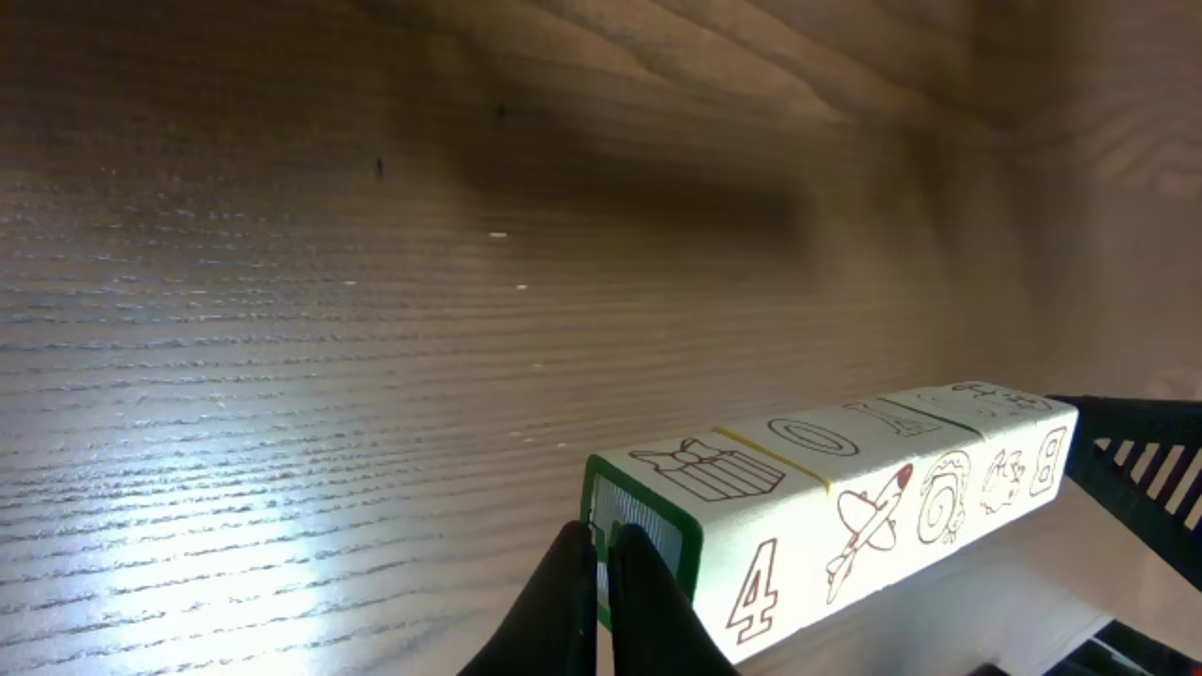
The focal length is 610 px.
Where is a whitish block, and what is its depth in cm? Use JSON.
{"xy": [799, 506], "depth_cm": 10.5}
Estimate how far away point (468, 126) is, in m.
0.170
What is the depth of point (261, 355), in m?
0.154
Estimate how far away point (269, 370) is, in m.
0.156
